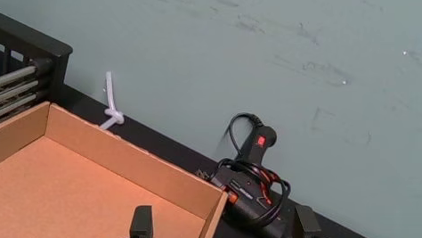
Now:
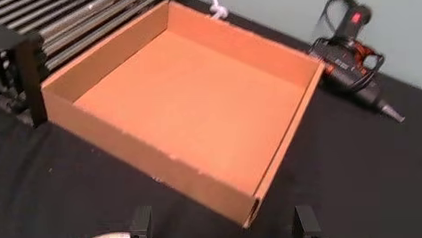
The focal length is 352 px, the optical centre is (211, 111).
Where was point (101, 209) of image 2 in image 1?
out of view
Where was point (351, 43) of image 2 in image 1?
[255, 169]
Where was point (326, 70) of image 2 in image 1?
[230, 200]
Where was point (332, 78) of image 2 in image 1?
[237, 209]
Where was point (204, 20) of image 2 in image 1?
[91, 129]
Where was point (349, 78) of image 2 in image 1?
[254, 211]
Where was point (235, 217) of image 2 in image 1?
out of view
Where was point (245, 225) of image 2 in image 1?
out of view
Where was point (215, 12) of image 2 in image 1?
[109, 116]
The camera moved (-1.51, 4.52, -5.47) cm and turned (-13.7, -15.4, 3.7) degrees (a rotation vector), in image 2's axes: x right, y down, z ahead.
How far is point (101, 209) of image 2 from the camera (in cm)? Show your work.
Same point in image 1: out of view, so can't triangulate
Depth by eye ≈ 25.7 cm
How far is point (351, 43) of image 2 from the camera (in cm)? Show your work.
Same point in image 1: (255, 169)
Lens distortion: small
With the camera's turn undone = (255, 169) rotated by (13.7, 15.4, -3.7) degrees = (358, 79)
Disparity in y = 79 − 43 = 36 px
Pixels from centre = 79 − 111 = -32 px
Depth = (focal length × move down − pixels from centre × move ahead) / disparity = (352 × 4.52 − (-32) × (-5.47)) / 36 = (1591.04 − 175.04) / 36 = 1416 / 36 = 39.3 cm
